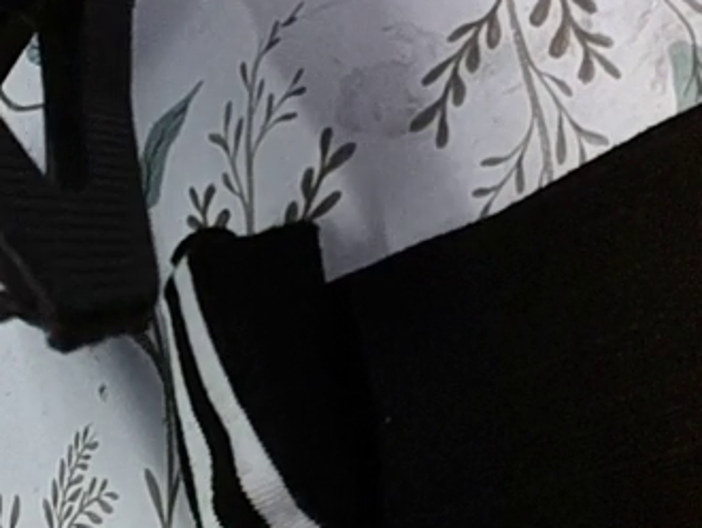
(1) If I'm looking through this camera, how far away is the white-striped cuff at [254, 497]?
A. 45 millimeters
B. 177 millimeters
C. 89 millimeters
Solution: C. 89 millimeters
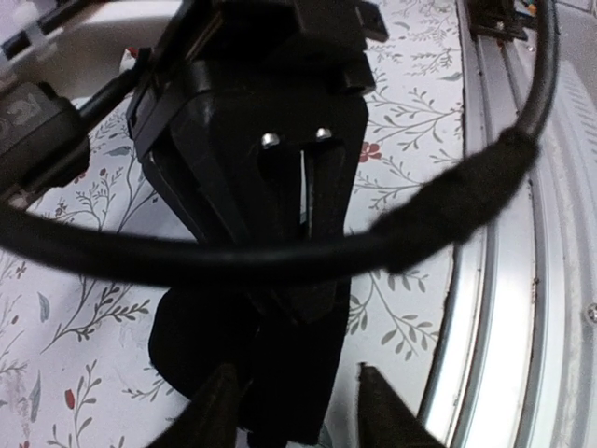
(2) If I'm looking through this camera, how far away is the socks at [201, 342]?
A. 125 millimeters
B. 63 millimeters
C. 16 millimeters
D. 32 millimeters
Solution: A. 125 millimeters
